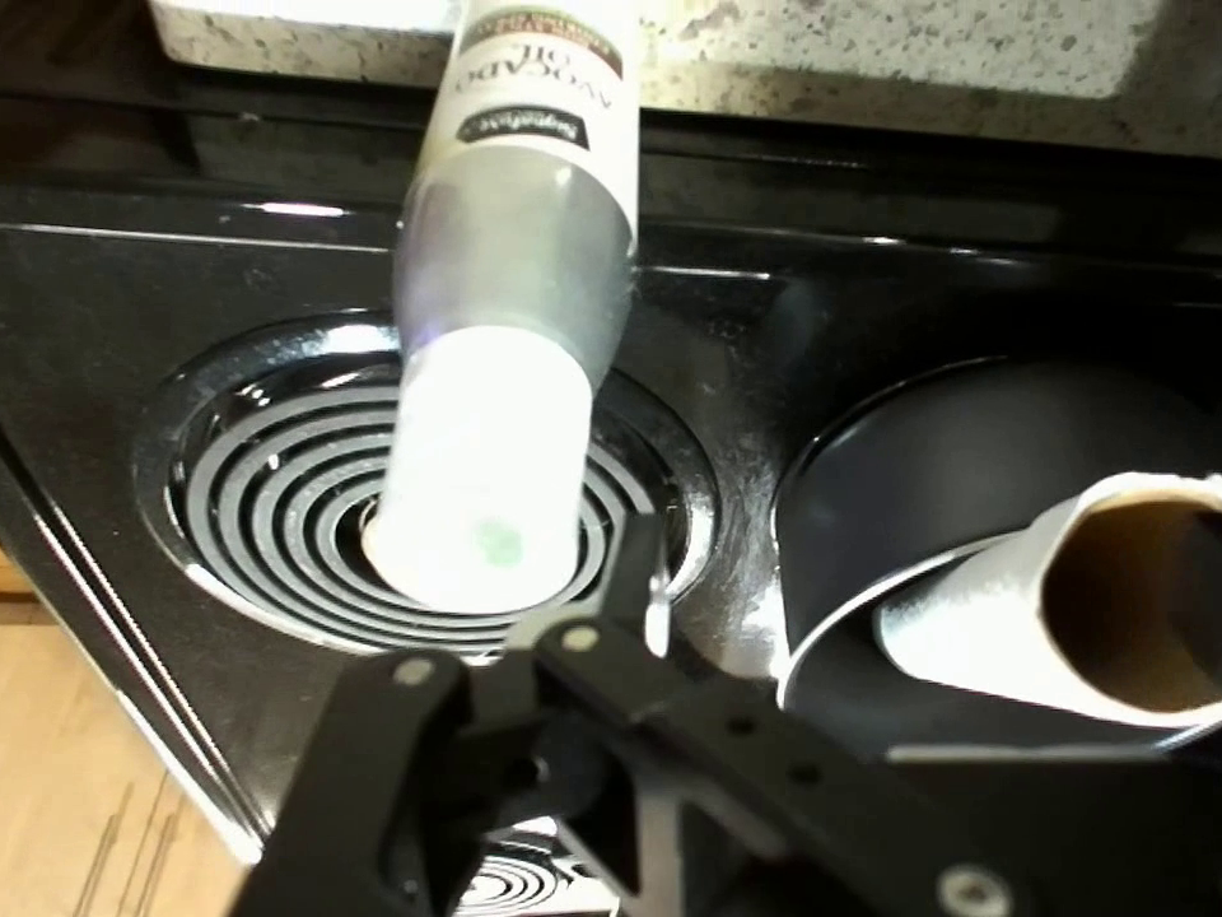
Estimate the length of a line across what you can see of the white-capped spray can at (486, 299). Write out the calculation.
Physical size: about 4.8 cm
Edge pixels: (393, 289), (627, 315)
Apparent size = sqrt((627 - 393)^2 + (315 - 289)^2) = 235 px
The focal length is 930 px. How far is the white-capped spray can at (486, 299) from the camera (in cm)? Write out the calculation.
Distance = focal length * physical size / apparent size = 930 * 4.8 / 235 = 19.0 cm
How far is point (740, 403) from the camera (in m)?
0.363
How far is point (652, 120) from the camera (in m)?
0.326
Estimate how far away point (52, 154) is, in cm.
27.5
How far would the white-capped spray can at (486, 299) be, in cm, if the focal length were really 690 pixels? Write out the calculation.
Distance = focal length * physical size / apparent size = 690 * 4.8 / 235 = 14.1 cm
